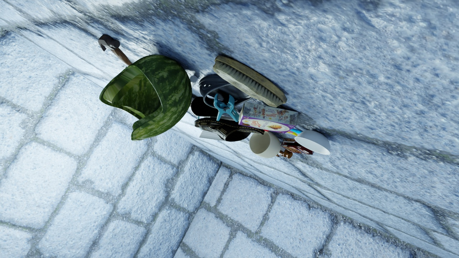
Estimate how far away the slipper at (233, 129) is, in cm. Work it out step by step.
Edge pixels: (194, 121), (263, 134)
Physical size parallel to the image plane ≈ 24.6 cm
Size in the image = √((263 - 194)² + (134 - 121)²) = 70 px
Focal length ≈ 330 px
Depth = focal length × physical size / size in the image = 330 × 24.6 / 70 = 116.0 cm
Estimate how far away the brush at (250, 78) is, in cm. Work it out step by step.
Edge pixels: (215, 58), (284, 103)
Physical size parallel to the image plane ≈ 19.3 cm
Size in the image = √((284 - 215)² + (103 - 58)²) = 82 px
Depth = focal length × physical size / size in the image = 330 × 19.3 / 82 = 77.7 cm
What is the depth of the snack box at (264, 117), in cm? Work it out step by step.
Edge pixels: (240, 112), (296, 123)
Physical size parallel to the image plane ≈ 16.1 cm
Size in the image = √((296 - 240)² + (123 - 112)²) = 57 px
Depth = focal length × physical size / size in the image = 330 × 16.1 / 57 = 93.2 cm
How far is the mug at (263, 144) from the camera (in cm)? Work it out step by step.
Edge pixels: (249, 144), (281, 144)
Physical size parallel to the image plane ≈ 11.9 cm
Size in the image = 281 - 249 = 32 px
Depth = focal length × physical size / size in the image = 330 × 11.9 / 32 = 122.7 cm
